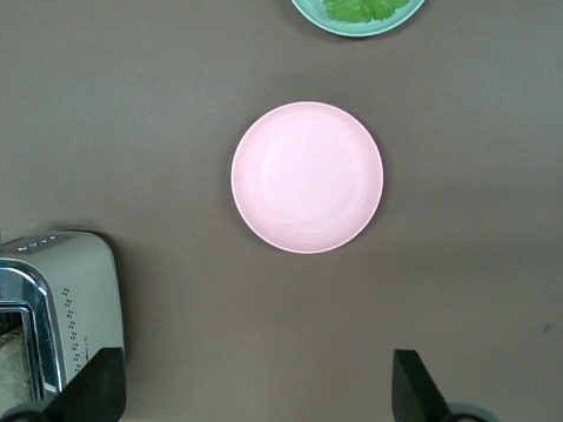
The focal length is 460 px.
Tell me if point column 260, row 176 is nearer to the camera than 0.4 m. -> no
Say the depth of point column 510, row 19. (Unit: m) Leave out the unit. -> 0.581
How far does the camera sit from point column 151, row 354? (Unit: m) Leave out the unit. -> 0.678
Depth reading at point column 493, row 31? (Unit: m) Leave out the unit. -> 0.584
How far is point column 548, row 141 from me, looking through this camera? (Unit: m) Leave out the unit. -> 0.599
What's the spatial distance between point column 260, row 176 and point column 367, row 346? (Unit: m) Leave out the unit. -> 0.286
